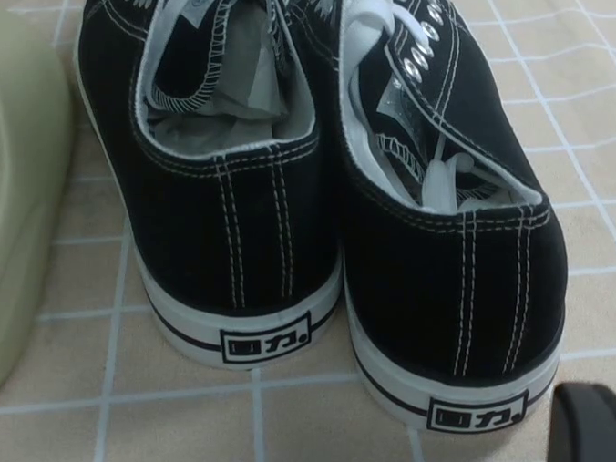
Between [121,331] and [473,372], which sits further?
[121,331]

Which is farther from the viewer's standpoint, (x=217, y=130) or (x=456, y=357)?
(x=217, y=130)

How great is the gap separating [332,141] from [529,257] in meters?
0.071

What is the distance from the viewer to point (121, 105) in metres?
0.254

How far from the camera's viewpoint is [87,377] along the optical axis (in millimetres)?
278

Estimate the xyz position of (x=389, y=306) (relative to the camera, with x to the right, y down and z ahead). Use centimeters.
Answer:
(2.3, 2.1, 22.9)

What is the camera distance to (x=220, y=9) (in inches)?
9.93

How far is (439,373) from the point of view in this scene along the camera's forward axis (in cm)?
23.0

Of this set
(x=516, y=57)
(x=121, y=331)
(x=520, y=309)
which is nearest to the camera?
(x=520, y=309)

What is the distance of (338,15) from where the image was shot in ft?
0.810

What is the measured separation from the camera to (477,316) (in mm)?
217

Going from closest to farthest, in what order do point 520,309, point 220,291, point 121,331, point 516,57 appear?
point 520,309 → point 220,291 → point 121,331 → point 516,57

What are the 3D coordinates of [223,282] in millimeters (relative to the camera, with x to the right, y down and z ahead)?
(-25, 15, 246)

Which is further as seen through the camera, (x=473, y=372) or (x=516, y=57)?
(x=516, y=57)

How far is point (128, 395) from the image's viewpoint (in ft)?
0.890

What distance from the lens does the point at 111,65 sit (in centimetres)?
26.8

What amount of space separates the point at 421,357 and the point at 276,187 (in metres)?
0.063

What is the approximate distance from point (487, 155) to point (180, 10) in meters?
0.103

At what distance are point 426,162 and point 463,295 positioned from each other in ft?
0.134

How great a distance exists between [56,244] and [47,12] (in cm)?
20.5

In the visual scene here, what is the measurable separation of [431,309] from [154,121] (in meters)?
0.103

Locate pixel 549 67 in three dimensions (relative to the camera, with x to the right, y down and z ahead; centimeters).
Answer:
(12.0, -8.1, 40.7)

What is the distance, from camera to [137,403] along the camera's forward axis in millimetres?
269
